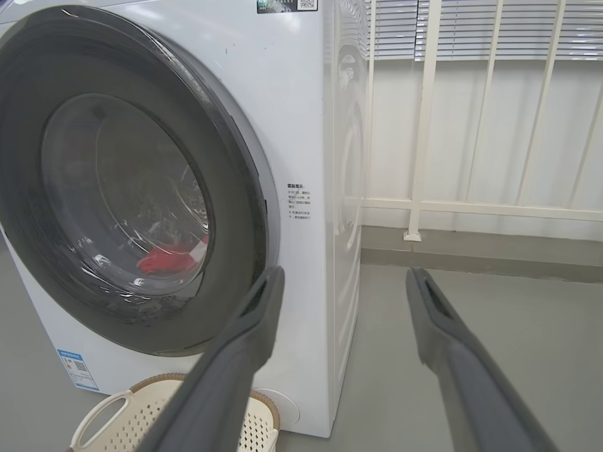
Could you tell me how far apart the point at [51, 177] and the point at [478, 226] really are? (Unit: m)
roughly 1.505 m
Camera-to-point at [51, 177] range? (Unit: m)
roughly 0.534 m
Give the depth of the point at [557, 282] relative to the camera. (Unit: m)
roughly 1.065 m
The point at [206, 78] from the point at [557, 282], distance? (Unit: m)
roughly 1.348 m
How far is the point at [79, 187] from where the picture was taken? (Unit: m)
roughly 0.573 m
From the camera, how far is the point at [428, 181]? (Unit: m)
roughly 1.389 m
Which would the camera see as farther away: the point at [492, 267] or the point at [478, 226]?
the point at [478, 226]
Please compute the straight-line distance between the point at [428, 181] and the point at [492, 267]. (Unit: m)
roughly 0.479 m
